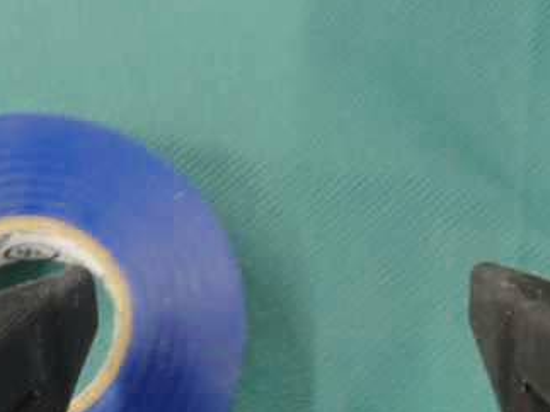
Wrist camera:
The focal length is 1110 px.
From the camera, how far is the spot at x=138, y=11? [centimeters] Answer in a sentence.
From the viewpoint of this photo, the spot at x=138, y=11 is 21.8 cm away.
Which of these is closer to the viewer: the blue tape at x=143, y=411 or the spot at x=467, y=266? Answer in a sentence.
Of the spot at x=467, y=266 and the blue tape at x=143, y=411, the one nearer the lens is the blue tape at x=143, y=411.
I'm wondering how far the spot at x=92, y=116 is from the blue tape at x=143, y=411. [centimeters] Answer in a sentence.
The vector from the blue tape at x=143, y=411 to the spot at x=92, y=116 has a length of 6.1 cm.
